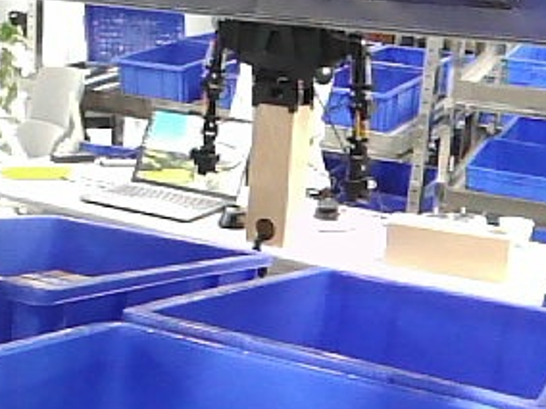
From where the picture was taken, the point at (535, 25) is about 98 centimeters away.
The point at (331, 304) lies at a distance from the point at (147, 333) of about 36 centimeters.
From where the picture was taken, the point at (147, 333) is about 71 centimeters away.
